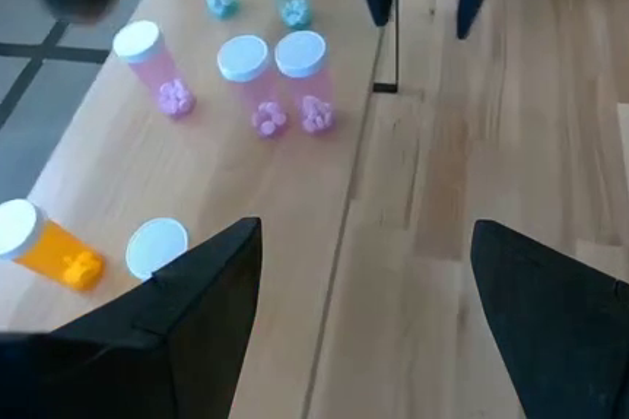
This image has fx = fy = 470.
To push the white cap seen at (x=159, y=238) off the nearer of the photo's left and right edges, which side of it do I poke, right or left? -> right
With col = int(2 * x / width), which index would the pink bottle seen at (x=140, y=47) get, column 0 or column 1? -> column 0
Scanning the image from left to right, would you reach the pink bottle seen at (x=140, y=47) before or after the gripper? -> before
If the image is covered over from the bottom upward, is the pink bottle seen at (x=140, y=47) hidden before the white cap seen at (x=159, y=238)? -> no
